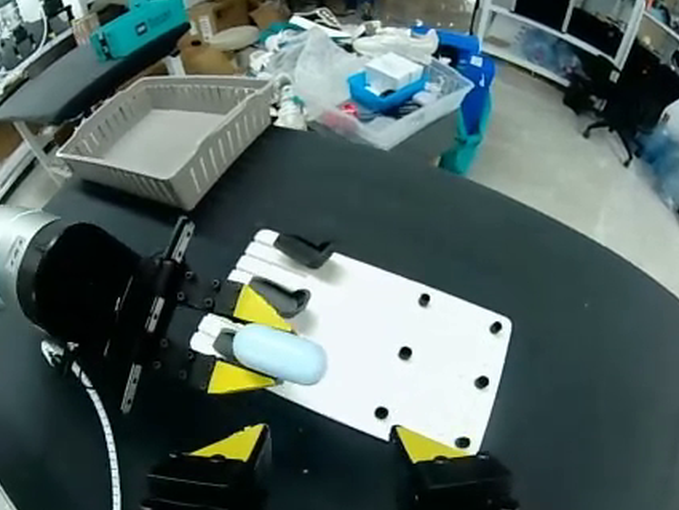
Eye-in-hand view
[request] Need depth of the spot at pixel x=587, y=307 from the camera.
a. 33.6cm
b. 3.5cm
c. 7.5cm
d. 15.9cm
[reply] a
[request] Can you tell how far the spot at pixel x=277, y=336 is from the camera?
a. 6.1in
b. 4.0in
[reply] a
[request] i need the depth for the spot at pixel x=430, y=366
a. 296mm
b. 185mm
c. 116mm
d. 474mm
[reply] a
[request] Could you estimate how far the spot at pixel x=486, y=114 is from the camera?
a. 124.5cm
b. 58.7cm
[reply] a
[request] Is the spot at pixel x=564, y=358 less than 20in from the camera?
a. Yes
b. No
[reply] a
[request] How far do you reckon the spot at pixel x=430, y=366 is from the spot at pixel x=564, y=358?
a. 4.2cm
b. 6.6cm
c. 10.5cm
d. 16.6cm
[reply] d
